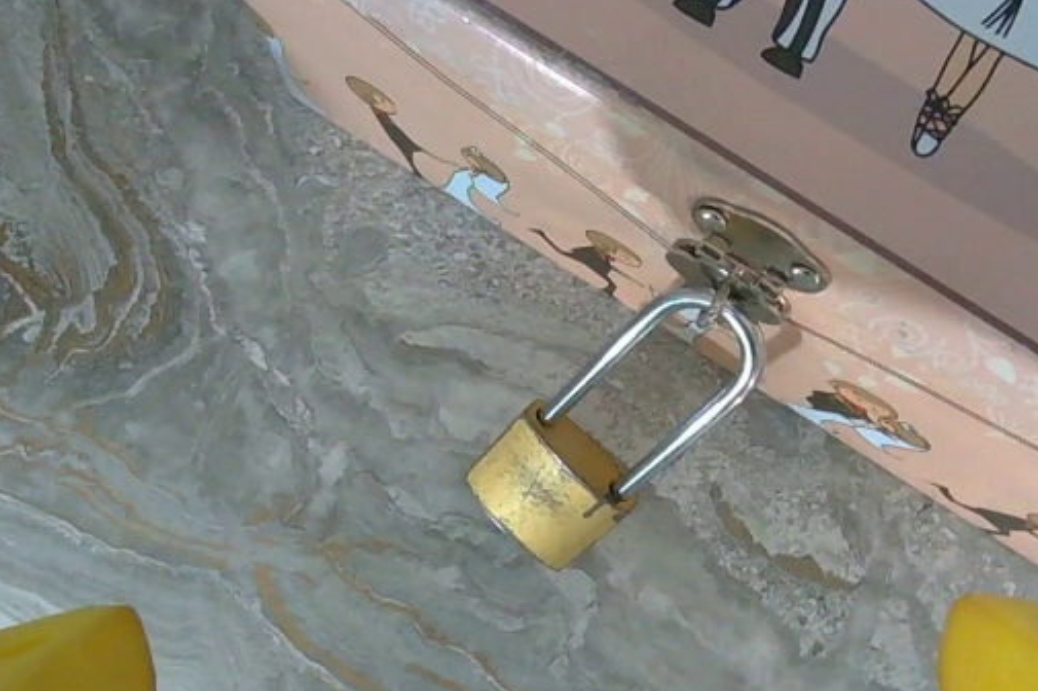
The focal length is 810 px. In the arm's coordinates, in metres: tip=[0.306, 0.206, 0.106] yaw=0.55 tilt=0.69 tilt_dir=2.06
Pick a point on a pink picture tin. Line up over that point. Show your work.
Pink picture tin: at (740, 70)
Where the gripper would land: (528, 595)
Offset right in the picture ≈ 0.030 m
Offset up in the picture ≈ 0.077 m
Picture right, in the arm's axes = (cos(yaw), sin(yaw)) = (cos(0.55), sin(0.55)) = (0.853, 0.523)
Picture up, in the arm's axes = (-sin(yaw), cos(yaw)) = (-0.523, 0.853)
Move = offset right * picture right + offset up * picture up = 0.030 * (0.853, 0.523) + 0.077 * (-0.523, 0.853) = (-0.015, 0.081) m
New position = tip + move = (0.306, 0.206) + (-0.015, 0.081) = (0.291, 0.287) m
Length of the move = sqrt((-0.015)^2 + 0.081^2) = 0.082 m
Lined up before moving (within 0.02 m)? 0.082 >= 0.02, so no
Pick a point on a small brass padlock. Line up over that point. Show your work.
Small brass padlock: at (547, 486)
Where the gripper would land: (528, 595)
Offset right in the picture ≈ 0.003 m
Offset up in the picture ≈ 0.023 m
Picture right, in the arm's axes = (cos(yaw), sin(yaw)) = (cos(0.55), sin(0.55)) = (0.853, 0.523)
Picture up, in the arm's axes = (-sin(yaw), cos(yaw)) = (-0.523, 0.853)
Move = offset right * picture right + offset up * picture up = 0.003 * (0.853, 0.523) + 0.023 * (-0.523, 0.853) = (-0.009, 0.021) m
New position = tip + move = (0.306, 0.206) + (-0.009, 0.021) = (0.297, 0.227) m
Length of the move = sqrt((-0.009)^2 + 0.021^2) = 0.023 m
Lined up before moving (within 0.02 m)? 0.023 >= 0.02, so no
